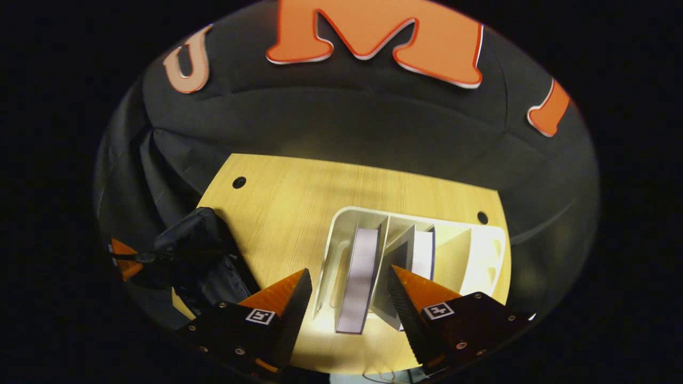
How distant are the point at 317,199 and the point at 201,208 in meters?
0.354

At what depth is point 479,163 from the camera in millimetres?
362

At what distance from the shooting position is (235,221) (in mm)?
433

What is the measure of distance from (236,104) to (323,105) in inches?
9.23

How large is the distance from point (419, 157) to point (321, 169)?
0.304m

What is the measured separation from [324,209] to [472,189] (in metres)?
0.544

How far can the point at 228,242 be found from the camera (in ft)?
1.182

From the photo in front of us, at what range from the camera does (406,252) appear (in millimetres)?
208

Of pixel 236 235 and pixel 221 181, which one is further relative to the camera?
pixel 221 181

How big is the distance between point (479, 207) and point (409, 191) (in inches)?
11.59

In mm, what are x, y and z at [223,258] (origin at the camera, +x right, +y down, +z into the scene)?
(-288, 172, 314)

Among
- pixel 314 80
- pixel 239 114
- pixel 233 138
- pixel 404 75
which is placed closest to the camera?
pixel 404 75

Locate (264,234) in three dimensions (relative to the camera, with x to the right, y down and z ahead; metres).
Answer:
(-0.209, 0.116, 0.417)

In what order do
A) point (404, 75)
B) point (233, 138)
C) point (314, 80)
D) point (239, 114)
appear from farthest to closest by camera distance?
1. point (233, 138)
2. point (239, 114)
3. point (314, 80)
4. point (404, 75)

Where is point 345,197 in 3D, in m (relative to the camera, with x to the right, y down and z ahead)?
(0.008, 0.002, 0.486)

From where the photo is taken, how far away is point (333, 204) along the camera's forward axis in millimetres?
474

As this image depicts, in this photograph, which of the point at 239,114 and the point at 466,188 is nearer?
the point at 239,114

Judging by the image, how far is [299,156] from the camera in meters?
0.550

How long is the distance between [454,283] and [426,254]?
0.521 ft

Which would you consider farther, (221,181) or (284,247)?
(221,181)

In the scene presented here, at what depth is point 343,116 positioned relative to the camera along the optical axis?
33.5 centimetres

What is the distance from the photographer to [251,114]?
0.350 metres

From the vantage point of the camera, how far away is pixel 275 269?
0.364 meters
